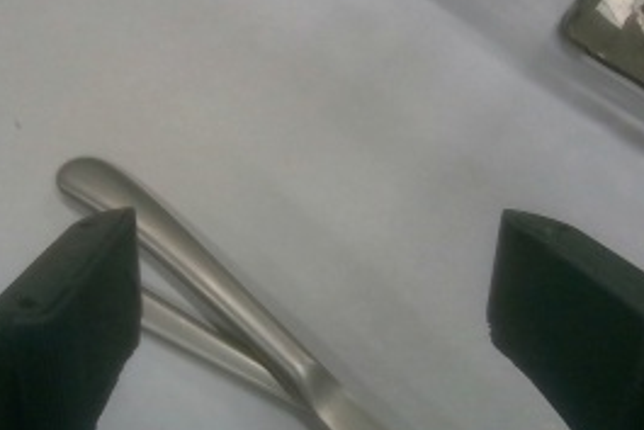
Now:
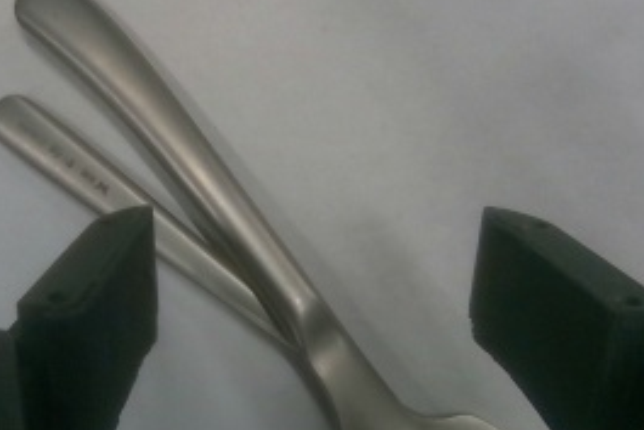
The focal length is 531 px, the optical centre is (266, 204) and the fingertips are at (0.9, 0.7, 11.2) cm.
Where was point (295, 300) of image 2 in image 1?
[297, 366]
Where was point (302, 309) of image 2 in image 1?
[304, 373]
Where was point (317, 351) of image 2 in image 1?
[321, 404]
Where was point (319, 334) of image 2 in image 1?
[321, 389]
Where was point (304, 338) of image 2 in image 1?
[310, 396]
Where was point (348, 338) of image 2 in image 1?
[345, 390]
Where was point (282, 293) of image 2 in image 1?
[287, 363]
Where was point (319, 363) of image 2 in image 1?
[325, 413]
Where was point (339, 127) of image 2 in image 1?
[311, 231]
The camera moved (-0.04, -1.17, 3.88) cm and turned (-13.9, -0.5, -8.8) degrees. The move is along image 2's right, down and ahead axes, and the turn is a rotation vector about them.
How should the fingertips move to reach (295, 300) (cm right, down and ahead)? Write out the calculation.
Match in image 1: (297, 366)
Lens distortion: small
Without the rotation = (297, 366) rotated by (13.9, 0.5, 8.8) degrees = (286, 236)
Shift in y = 236 - 300 = -64 px
Pixels from centre = 236 - 204 = 32 px
Depth = (focal length * move down - pixels from centre * move ahead) / shift = (531 * (-1.17) - 32 * 3.88) / (-64) = (-621.27 - 124.16) / (-64) = -745.43 / (-64) = 11.6 cm
Right of the camera = (x - centre x) * depth / focal length = (295 - 266) * 11.6 / 531 = 0.6 cm
Down from the camera = (y - centre y) * depth / focal length = (300 - 204) * 11.6 / 531 = 2.1 cm
Offset = (right, down, depth) - fingertips = (0.6, 2.1, 11.6) - (0.9, 0.7, 11.2) = (-0.3, 1.4, 0.4) cm
Would closing now pinch that exact spot? maybe
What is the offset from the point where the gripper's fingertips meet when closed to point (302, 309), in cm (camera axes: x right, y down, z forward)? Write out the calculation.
Match in image 1: (304, 373)
Lens distortion: small
Without the rotation = (304, 373) rotated by (13.9, 0.5, 8.8) degrees = (291, 243)
Shift in y = 243 - 309 = -66 px
Pixels from centre = 243 - 204 = 39 px
Depth = (focal length * move down - pixels from centre * move ahead) / shift = (531 * (-1.17) - 39 * 3.88) / (-66) = (-621.27 - 151.32) / (-66) = -772.59 / (-66) = 11.7 cm
Right of the camera = (x - centre x) * depth / focal length = (302 - 266) * 11.7 / 531 = 0.8 cm
Down from the camera = (y - centre y) * depth / focal length = (309 - 204) * 11.7 / 531 = 2.3 cm
Offset = (right, down, depth) - fingertips = (0.8, 2.3, 11.7) - (0.9, 0.7, 11.2) = (-0.1, 1.6, 0.5) cm
Would closing now pinch that exact spot? maybe
